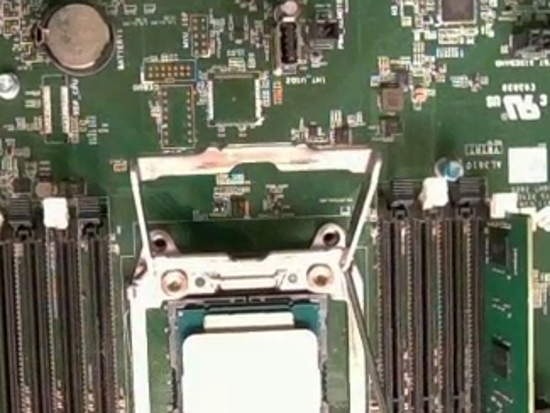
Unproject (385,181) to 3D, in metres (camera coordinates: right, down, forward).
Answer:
(0.035, -0.008, 0.221)

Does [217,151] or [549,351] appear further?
[549,351]

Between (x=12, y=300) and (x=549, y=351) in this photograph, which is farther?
(x=549, y=351)

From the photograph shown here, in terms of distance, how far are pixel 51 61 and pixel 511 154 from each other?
15.3 centimetres

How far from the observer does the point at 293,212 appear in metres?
0.220

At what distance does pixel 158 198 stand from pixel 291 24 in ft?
0.225

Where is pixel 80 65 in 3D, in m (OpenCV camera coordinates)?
(-0.061, -0.044, 0.205)

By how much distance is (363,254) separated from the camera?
222 millimetres

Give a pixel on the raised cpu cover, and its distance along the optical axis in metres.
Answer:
(254, 156), 0.211 metres

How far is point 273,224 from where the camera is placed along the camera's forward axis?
0.219 metres

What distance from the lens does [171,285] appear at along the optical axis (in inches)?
8.32

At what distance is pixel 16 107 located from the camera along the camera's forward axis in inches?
8.22

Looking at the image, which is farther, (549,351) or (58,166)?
(549,351)

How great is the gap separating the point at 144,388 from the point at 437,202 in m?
0.110

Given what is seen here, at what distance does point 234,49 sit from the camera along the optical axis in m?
0.215

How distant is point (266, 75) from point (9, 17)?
0.084 metres

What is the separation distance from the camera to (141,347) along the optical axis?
0.705 feet

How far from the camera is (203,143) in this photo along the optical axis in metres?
0.213
